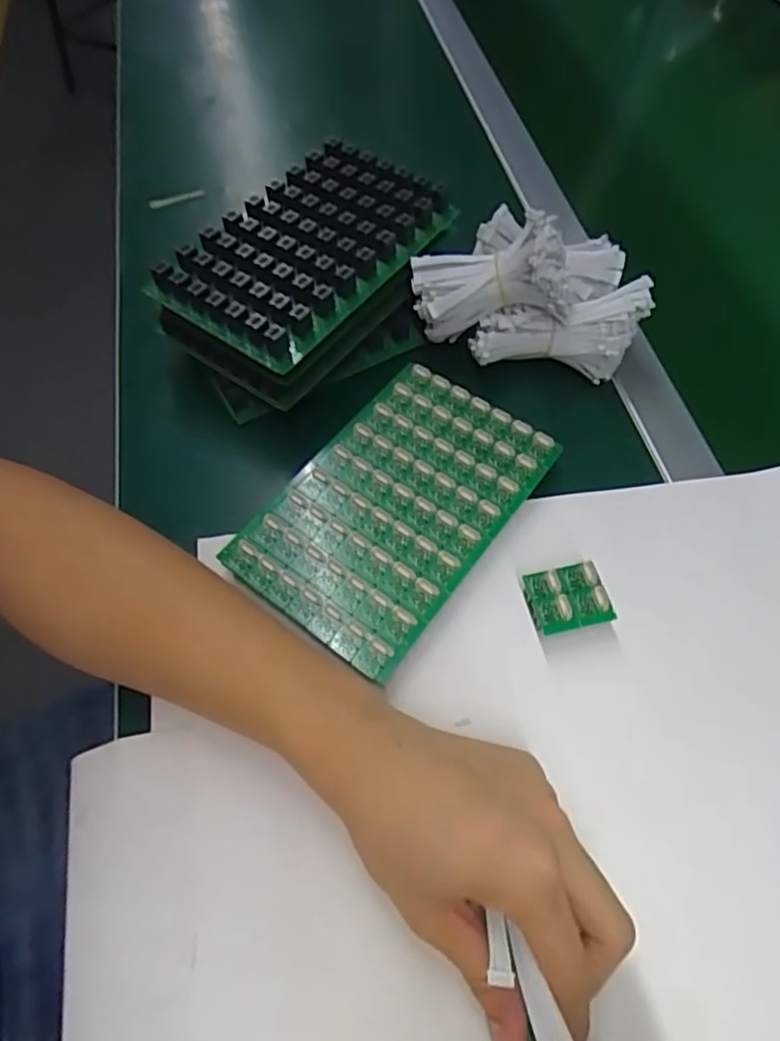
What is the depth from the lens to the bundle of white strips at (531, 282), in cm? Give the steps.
Edge pixels: (411, 281), (625, 256)
Actual size across the view ~ 14.2 cm
Size in pixels = sqrt((625 - 411)**2 + (281 - 256)**2) = 215 px
Focal length ~ 620 px
Depth = focal length * actual size / size in pixels = 620 * 14.2 / 215 = 40.9 cm
